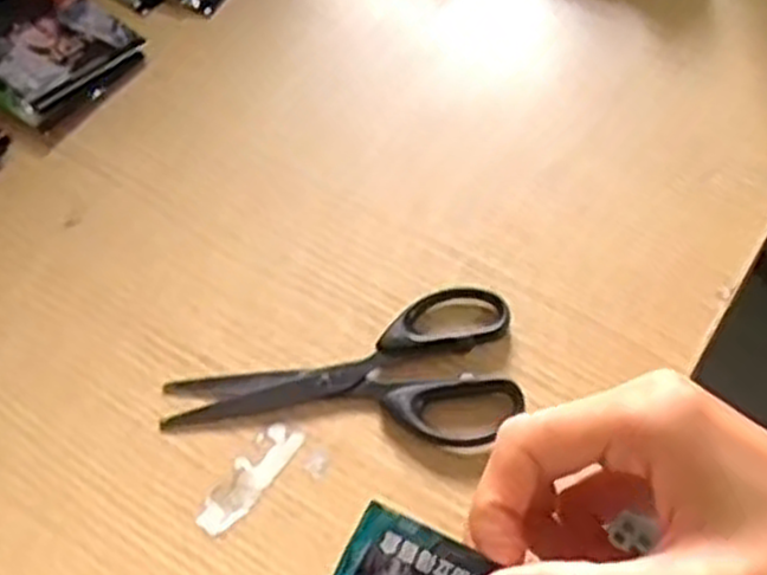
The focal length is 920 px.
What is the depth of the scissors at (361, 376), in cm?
40.7
